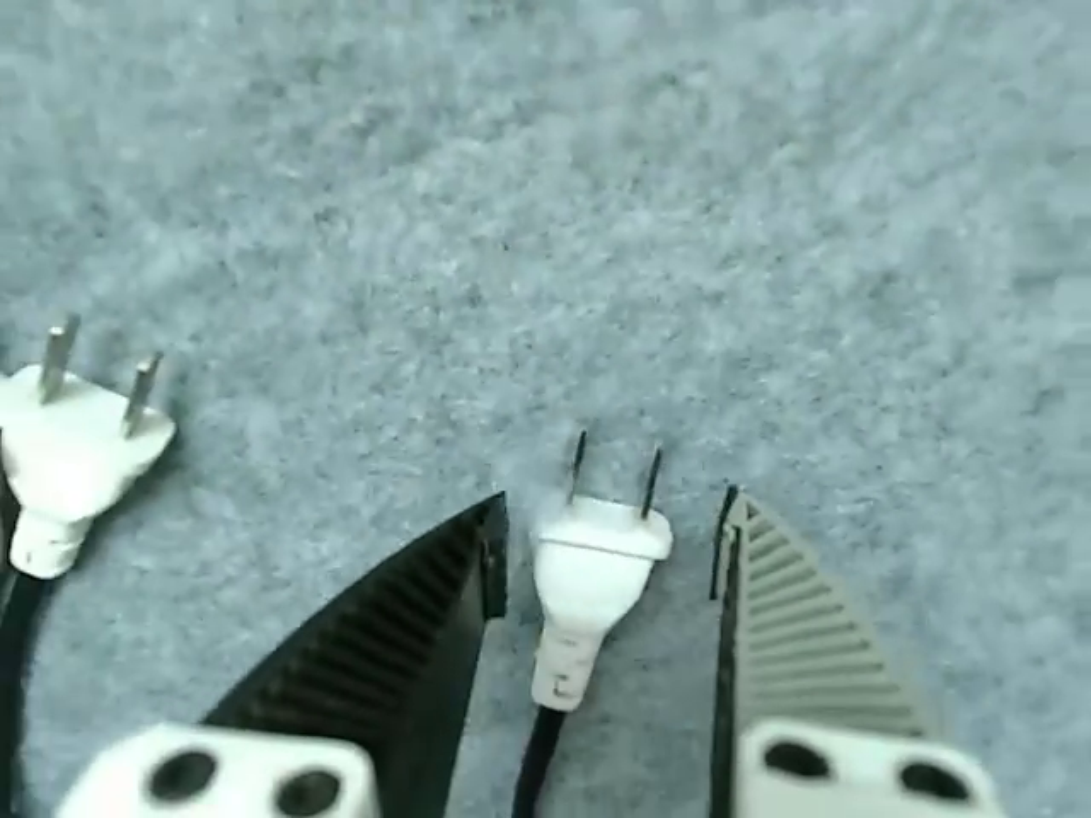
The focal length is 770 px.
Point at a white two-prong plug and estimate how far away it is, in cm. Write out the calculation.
Location: (597, 568)
Opposite edges: (534, 541), (636, 602)
Size in the image = √((636 - 534)² + (602 - 541)²) = 119 px
Actual size ≈ 2.0 cm
Distance from the camera = focal length × actual size / size in the image = 770 × 2.0 / 119 = 12.9 cm
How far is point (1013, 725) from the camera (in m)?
0.157
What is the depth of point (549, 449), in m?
0.129
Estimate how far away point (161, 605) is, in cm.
14.6
